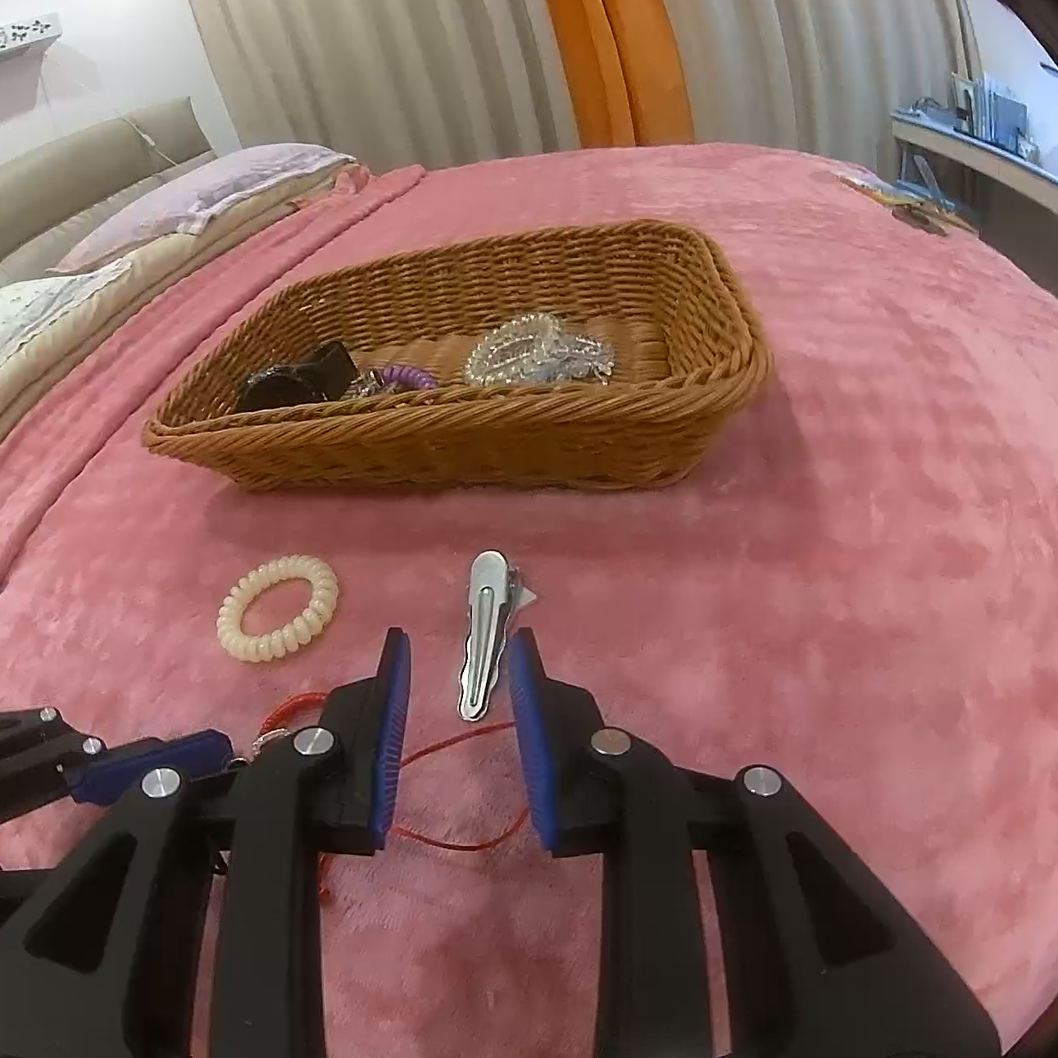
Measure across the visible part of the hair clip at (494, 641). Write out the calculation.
Actual size ≈ 5.0 cm
Opposite edges: (488, 707), (504, 557)
Apparent size = sqrt((504 - 488)^2 + (707 - 557)^2) = 151 px
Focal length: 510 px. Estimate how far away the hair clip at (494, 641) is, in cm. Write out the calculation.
Depth = focal length * actual size / apparent size = 510 * 5.0 / 151 = 16.9 cm
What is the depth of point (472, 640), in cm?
16.1
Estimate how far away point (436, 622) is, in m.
0.175
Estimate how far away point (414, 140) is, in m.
1.538
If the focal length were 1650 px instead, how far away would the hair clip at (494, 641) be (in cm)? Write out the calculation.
Depth = focal length * actual size / apparent size = 1650 * 5.0 / 151 = 54.6 cm
